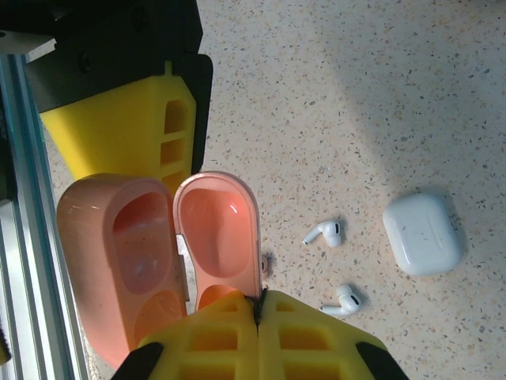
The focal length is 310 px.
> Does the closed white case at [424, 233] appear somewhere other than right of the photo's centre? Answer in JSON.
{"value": "no"}
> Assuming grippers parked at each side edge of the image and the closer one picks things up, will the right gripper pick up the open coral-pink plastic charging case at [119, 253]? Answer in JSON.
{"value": "no"}
